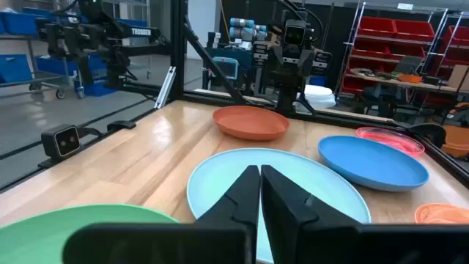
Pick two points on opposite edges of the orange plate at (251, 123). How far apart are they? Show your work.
Physical size: about 18.8 cm
Edges: (213, 120), (288, 125)
Apparent size = sqrt((288 - 213)^2 + (125 - 120)^2) = 75 px
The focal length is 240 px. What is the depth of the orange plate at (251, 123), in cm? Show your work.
Distance = focal length * physical size / apparent size = 240 * 18.8 / 75 = 60.2 cm
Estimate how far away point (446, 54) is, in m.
3.183
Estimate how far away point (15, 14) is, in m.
2.387
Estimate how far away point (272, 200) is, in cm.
8.3
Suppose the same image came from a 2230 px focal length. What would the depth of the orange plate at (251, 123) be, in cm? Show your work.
Distance = focal length * physical size / apparent size = 2230 * 18.8 / 75 = 559.0 cm
